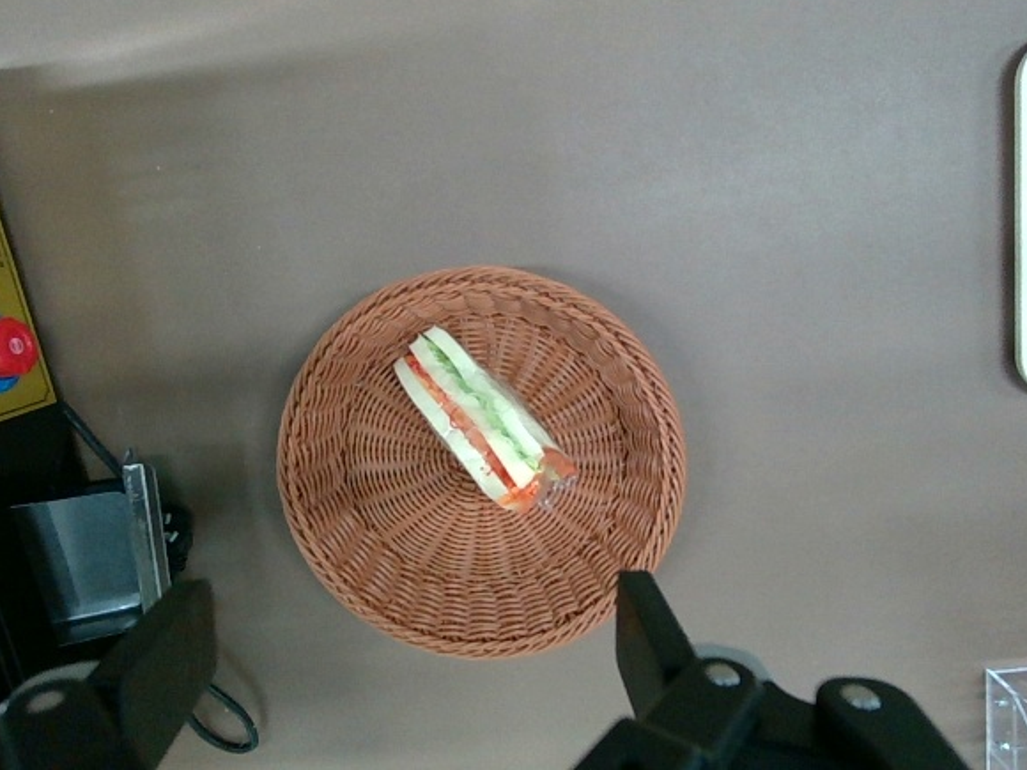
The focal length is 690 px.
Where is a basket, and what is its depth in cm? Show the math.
Location: (347, 452)
Endpoints: (339, 601), (620, 321)
Span in pixels = sqrt((620 - 339)^2 + (601 - 321)^2) = 397 px
Physical span ≈ 29.3 cm
Distance = focal length * physical span / span in pixels = 690 * 29.3 / 397 = 50.9 cm
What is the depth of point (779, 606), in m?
0.56
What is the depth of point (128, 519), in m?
0.50
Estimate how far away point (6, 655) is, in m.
0.44
